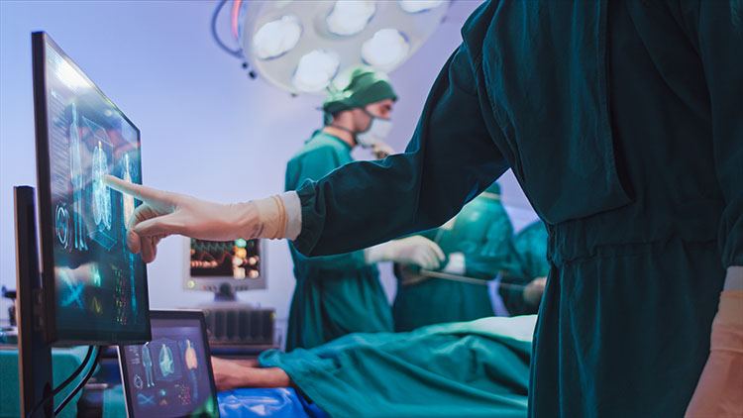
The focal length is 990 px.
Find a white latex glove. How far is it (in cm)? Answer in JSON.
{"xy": [195, 217], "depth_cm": 127.5}
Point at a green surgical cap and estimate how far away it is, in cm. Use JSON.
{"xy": [358, 90], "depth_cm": 297.3}
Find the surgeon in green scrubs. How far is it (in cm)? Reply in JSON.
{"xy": [348, 272], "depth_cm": 275.8}
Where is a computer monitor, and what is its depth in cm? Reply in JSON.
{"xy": [85, 207], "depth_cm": 117.3}
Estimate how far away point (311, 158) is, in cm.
273.4
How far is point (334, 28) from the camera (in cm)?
262.8
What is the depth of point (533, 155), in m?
1.237
